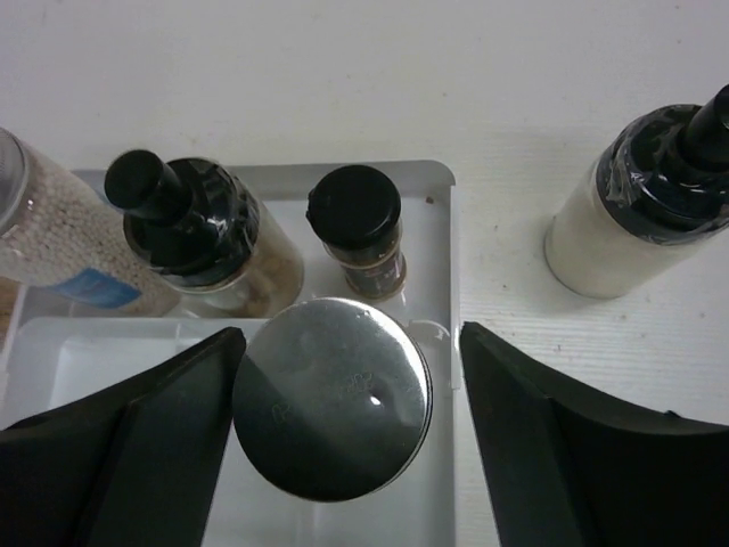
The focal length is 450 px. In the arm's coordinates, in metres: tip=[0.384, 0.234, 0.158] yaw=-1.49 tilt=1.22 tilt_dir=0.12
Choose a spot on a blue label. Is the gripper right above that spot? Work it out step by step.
Blue label: pixel (96, 288)
Where the gripper would land: (351, 335)
Offset right in the image ≈ -0.148 m
Offset up in the image ≈ 0.045 m
Image right, in the arm's axes = (cos(yaw), sin(yaw)) = (cos(-1.49), sin(-1.49)) = (0.081, -0.997)
Image up, in the arm's axes = (-sin(yaw), cos(yaw)) = (0.997, 0.081)
Move = offset right × image right + offset up × image up = -0.148 × (0.081, -0.997) + 0.045 × (0.997, 0.081) = (0.033, 0.151) m
Target = tip + move = (0.384, 0.234) + (0.033, 0.151) = (0.417, 0.385) m
Length of the move = √(0.033² + 0.151²) = 0.155 m
Lined up (within 0.02 m)? 0.155 ≥ 0.02, so no
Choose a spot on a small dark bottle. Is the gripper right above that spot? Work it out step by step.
Small dark bottle: pixel (355, 222)
Where the gripper would land: (351, 335)
Offset right in the image ≈ -0.003 m
Offset up in the image ≈ 0.055 m
Image right, in the arm's axes = (cos(yaw), sin(yaw)) = (cos(-1.49), sin(-1.49)) = (0.081, -0.997)
Image up, in the arm's axes = (-sin(yaw), cos(yaw)) = (0.997, 0.081)
Move = offset right × image right + offset up × image up = -0.003 × (0.081, -0.997) + 0.055 × (0.997, 0.081) = (0.055, 0.007) m
Target = tip + move = (0.384, 0.234) + (0.055, 0.007) = (0.439, 0.241) m
Length of the move = √(0.055² + 0.007²) = 0.055 m
Lined up (within 0.02 m)? 0.055 ≥ 0.02, so no
